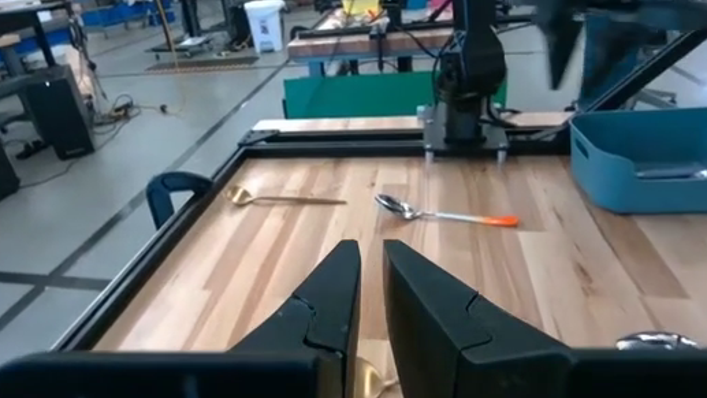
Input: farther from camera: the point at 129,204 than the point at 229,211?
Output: yes
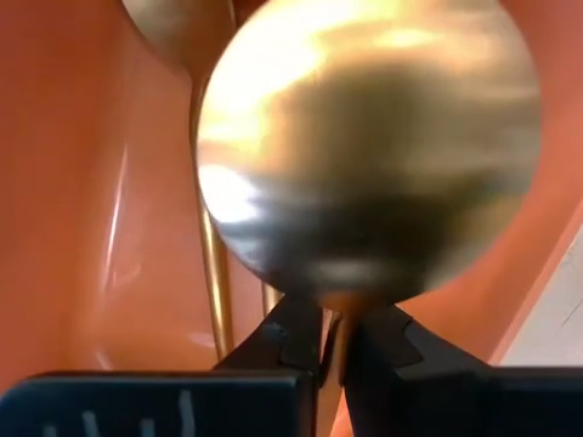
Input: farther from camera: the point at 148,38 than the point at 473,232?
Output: yes
